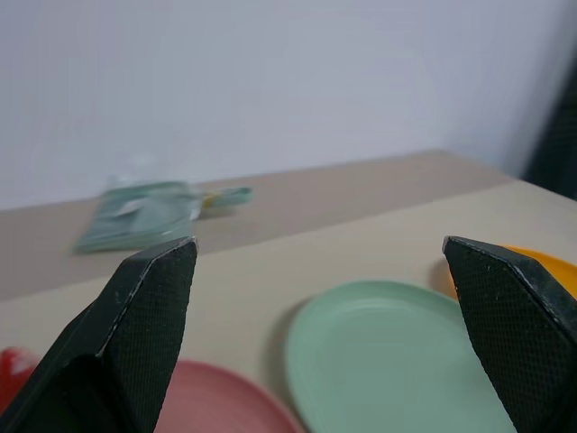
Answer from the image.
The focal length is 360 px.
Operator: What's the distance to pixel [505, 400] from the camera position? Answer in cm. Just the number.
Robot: 7.4
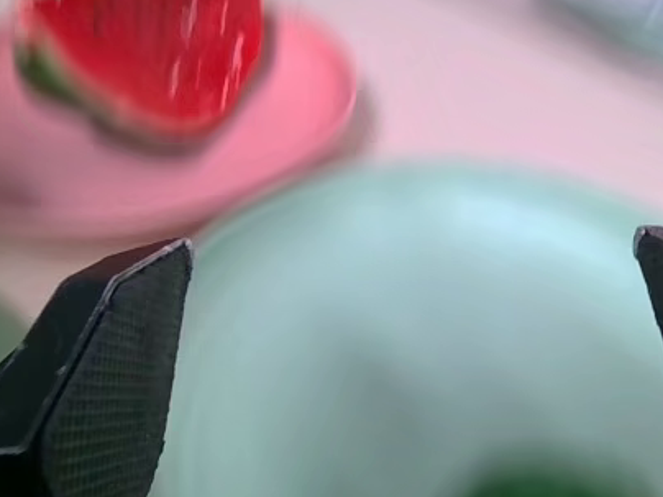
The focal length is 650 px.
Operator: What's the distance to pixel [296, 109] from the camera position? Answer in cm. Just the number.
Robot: 30.5
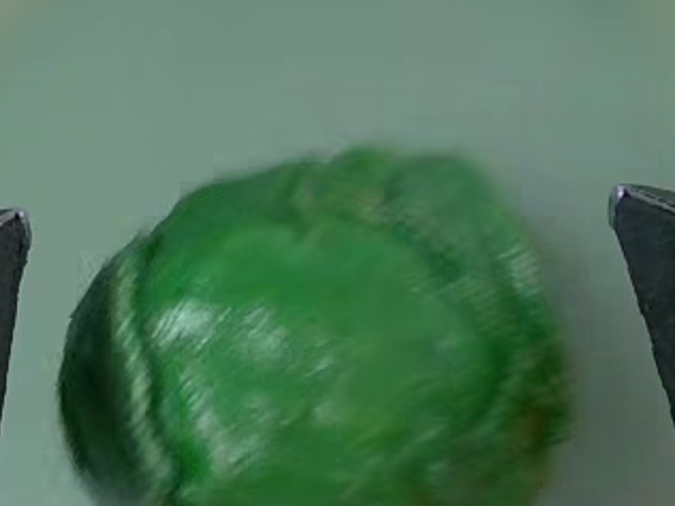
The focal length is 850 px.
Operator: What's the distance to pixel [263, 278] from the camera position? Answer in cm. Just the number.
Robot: 10.1
